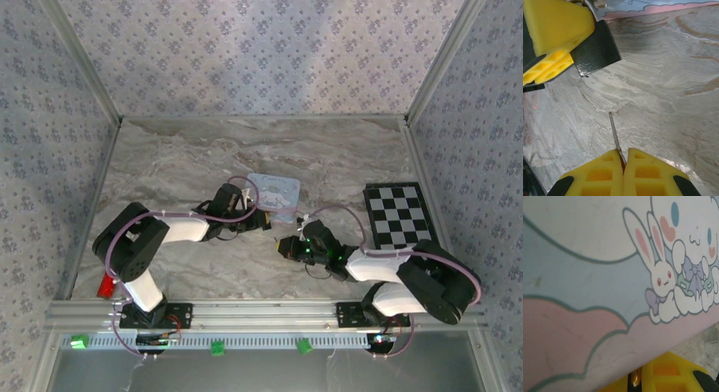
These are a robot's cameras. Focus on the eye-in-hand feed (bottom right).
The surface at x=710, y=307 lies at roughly 101 millimetres from the camera.
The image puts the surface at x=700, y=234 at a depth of 93 millimetres.
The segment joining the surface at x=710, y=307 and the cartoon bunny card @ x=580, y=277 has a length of 88 millimetres.
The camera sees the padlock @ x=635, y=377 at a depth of 61 millimetres.
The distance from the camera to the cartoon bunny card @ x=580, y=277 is 53 millimetres.
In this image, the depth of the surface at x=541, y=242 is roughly 46 millimetres.
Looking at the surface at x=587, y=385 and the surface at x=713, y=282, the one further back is the surface at x=713, y=282.
